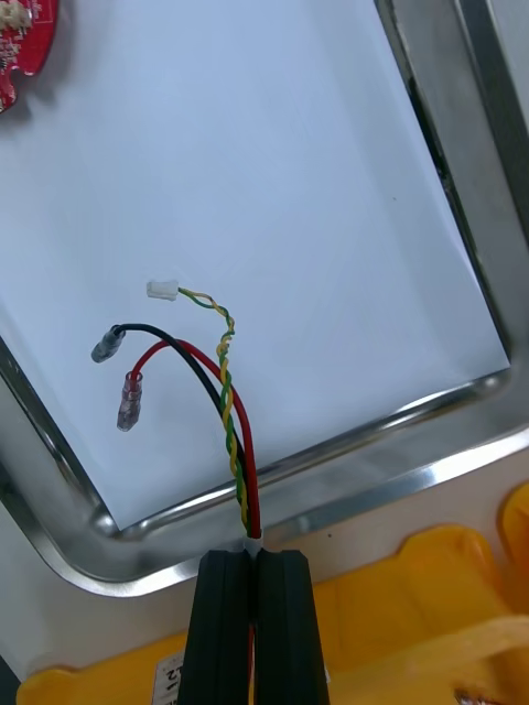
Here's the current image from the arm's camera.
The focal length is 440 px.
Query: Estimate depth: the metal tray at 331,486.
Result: Measured from the camera, the metal tray at 331,486 is 201 mm away.
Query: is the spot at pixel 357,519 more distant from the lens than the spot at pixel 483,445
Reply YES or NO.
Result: YES
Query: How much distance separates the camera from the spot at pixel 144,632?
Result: The spot at pixel 144,632 appears at a camera distance of 254 mm.
